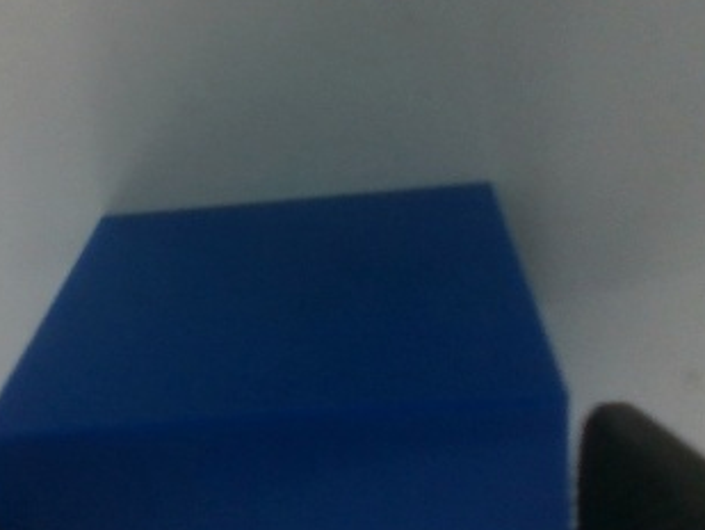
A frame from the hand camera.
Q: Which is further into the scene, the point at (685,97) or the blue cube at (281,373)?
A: The point at (685,97)
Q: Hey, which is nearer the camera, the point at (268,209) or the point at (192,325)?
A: The point at (192,325)
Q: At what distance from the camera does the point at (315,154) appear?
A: 13.3 cm
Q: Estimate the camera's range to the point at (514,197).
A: 13.6 cm
